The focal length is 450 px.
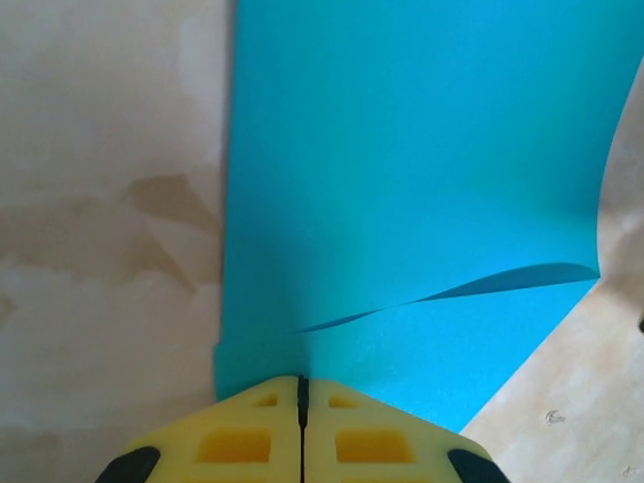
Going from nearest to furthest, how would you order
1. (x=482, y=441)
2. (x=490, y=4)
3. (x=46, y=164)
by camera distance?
(x=46, y=164)
(x=490, y=4)
(x=482, y=441)

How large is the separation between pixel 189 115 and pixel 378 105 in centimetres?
3.3

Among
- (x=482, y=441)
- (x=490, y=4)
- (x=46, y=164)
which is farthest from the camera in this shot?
(x=482, y=441)

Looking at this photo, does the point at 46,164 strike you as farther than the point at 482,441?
No

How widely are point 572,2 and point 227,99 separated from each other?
7.5 centimetres

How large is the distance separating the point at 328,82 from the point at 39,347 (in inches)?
2.45

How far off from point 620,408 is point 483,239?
0.116 meters

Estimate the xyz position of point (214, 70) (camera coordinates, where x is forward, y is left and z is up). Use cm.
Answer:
(6.6, 1.6, 2.5)

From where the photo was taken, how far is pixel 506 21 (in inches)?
3.42

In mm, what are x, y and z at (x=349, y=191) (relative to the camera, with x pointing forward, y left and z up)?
(83, -5, 9)

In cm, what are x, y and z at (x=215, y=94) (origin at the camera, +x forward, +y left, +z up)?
(6.7, 1.6, 2.2)

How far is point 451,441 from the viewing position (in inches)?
2.66

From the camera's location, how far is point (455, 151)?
92mm

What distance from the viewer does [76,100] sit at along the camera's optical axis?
0.193ft

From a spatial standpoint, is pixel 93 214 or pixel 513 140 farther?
pixel 513 140

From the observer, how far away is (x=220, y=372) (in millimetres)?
84

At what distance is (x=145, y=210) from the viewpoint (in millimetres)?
68

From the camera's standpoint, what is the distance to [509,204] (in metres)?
0.105

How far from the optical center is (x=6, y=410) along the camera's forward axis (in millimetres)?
68

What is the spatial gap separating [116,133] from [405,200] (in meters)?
0.054

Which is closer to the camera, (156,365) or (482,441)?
(156,365)

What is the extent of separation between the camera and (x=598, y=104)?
107 mm

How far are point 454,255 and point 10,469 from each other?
9.3 centimetres
